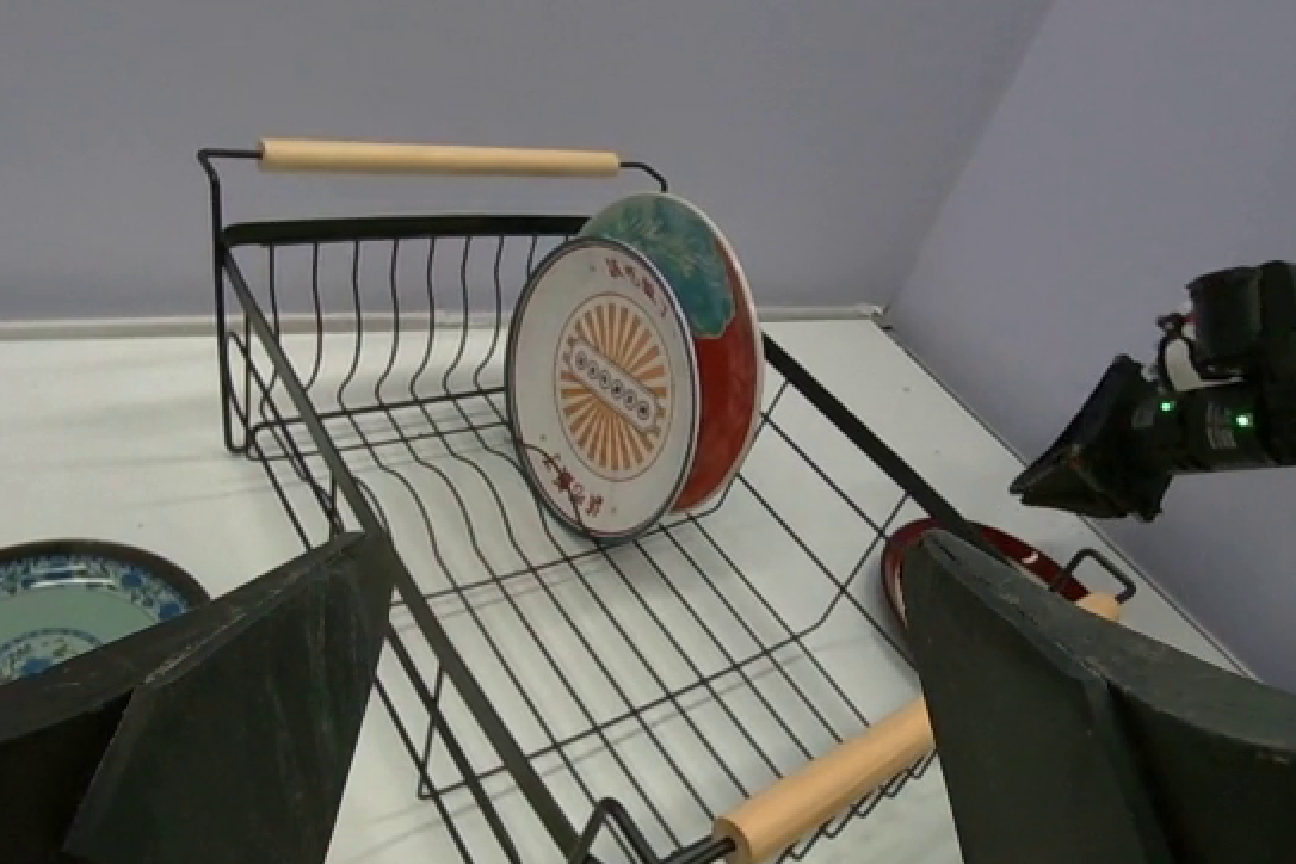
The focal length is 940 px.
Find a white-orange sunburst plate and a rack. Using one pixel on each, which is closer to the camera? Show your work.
White-orange sunburst plate: at (605, 402), depth ≈ 62.1 cm
Rack: at (588, 695), depth ≈ 54.0 cm
Depths: 54.0 < 62.1
Answer: rack
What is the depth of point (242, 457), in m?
0.598
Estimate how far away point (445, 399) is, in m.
0.715
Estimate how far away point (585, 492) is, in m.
0.638
